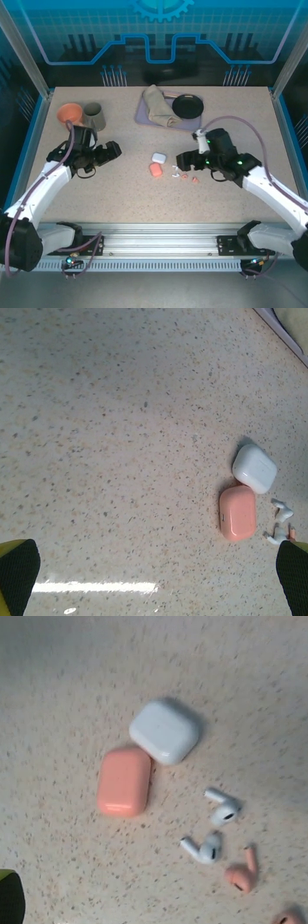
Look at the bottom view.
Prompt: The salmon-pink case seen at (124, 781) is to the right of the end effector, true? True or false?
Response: False.

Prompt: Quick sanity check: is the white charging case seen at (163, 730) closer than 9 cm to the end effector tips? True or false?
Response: False.

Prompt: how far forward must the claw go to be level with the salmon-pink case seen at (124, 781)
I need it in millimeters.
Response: 175 mm.

